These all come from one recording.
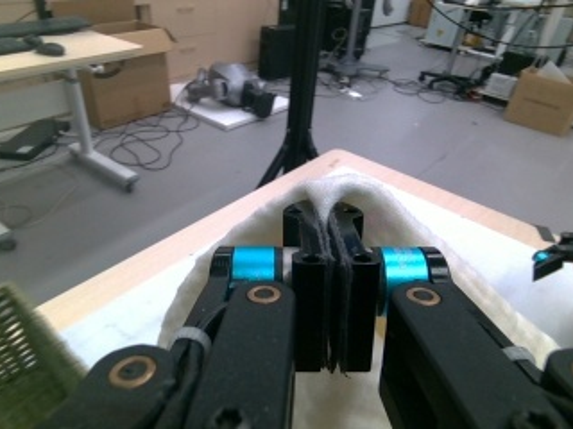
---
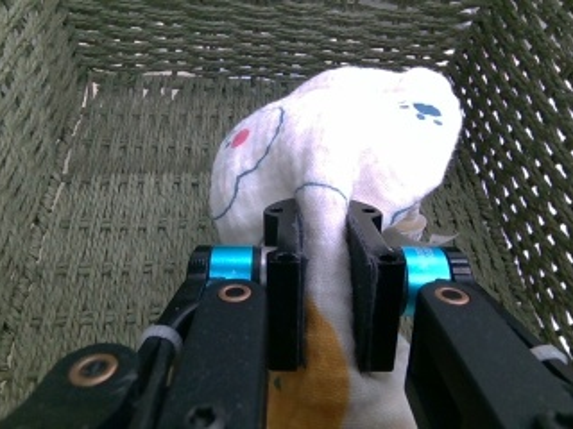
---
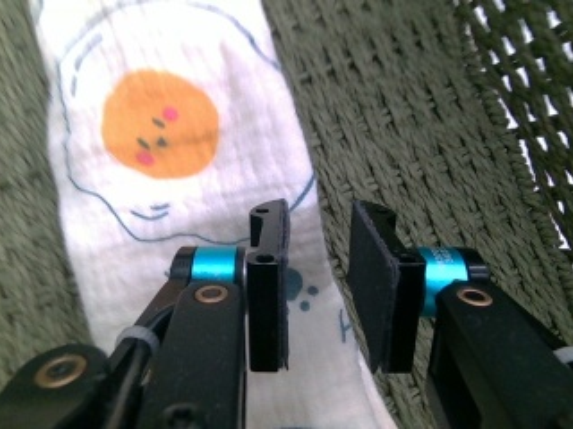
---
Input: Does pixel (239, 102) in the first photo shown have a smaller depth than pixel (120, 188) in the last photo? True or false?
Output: false
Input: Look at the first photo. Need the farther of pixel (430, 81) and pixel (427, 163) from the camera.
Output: pixel (430, 81)
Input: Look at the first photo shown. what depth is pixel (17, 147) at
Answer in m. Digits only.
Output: 1.9
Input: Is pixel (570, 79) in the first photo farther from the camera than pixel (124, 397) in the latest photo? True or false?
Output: true
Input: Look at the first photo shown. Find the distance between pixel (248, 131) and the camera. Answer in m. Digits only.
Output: 2.4
